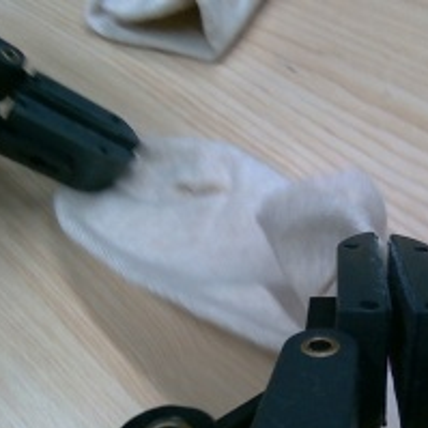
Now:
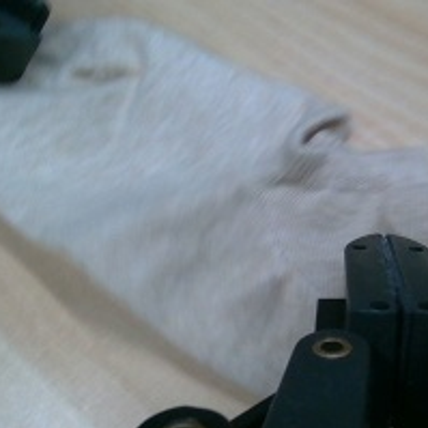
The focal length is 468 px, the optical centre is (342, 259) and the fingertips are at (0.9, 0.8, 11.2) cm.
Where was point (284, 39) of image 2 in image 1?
[337, 145]
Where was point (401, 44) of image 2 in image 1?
out of view
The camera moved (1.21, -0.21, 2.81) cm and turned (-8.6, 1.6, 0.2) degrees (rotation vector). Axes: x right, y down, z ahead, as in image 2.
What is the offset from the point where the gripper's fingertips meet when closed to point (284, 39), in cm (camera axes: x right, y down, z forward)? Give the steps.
In image 1: (337, 145)
Lens distortion: small
Corrected for the turn = (337, 145) rotated by (8.6, -1.6, -0.2) degrees = (323, 67)
Parallax in x = 323 − 284 = 39 px
Pixels from centre = 323 − 342 = -19 px
Depth = (focal length × move right − pixels from centre × move ahead) / parallax = (468 × 1.21 − (-19) × 2.81) / 39 = (566.28 − (-53.39)) / 39 = 619.67 / 39 = 15.9 cm
Right of the camera = (x − centre x) × depth / focal length = (284 − 342) × 15.9 / 468 = -2.0 cm
Down from the camera = (y − centre y) × depth / focal length = (39 − 259) × 15.9 / 468 = -7.5 cm
Offset = (right, down, depth) − fingertips = (-2.0, -7.5, 15.9) − (0.9, 0.8, 11.2) = (-2.9, -8.3, 4.7) cm
Between the fingers? no
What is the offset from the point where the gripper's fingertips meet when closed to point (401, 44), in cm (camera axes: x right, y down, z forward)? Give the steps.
In image 1: out of view, so can't triangulate
Estimated depth ≈ 16.0 cm
Right of the camera = (x − centre x) × depth / focal length = (401 − 342) × 16.0 / 468 = 2.0 cm
Down from the camera = (y − centre y) × depth / focal length = (44 − 259) × 16.0 / 468 = -7.4 cm
Offset = (right, down, depth) − fingertips = (2.0, -7.4, 16.0) − (0.9, 0.8, 11.2) = (1.1, -8.2, 4.8) cm
Between the fingers? no
